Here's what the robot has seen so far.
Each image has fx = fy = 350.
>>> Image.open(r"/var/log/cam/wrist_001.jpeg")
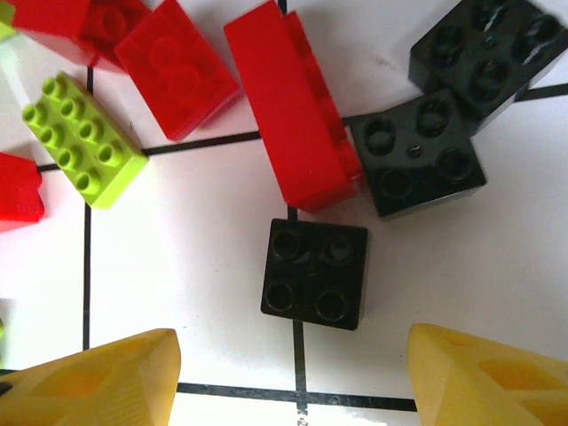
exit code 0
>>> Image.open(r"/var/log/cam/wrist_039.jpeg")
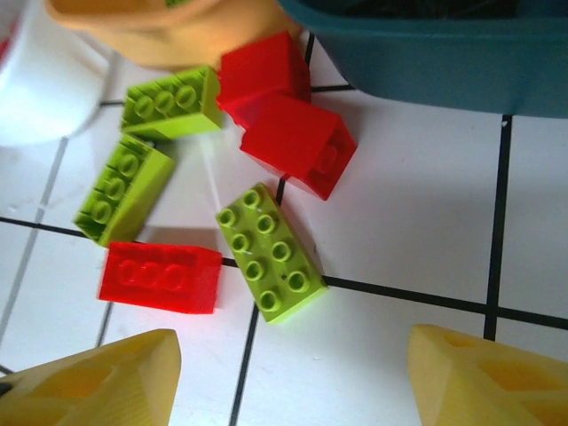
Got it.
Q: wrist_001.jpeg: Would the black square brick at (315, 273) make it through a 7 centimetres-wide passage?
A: yes
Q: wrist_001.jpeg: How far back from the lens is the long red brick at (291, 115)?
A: Relative to the camera, the long red brick at (291, 115) sits at a depth of 10.4 centimetres.
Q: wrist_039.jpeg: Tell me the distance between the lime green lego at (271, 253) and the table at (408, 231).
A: Between the lime green lego at (271, 253) and the table at (408, 231), the distance is 6.2 centimetres.
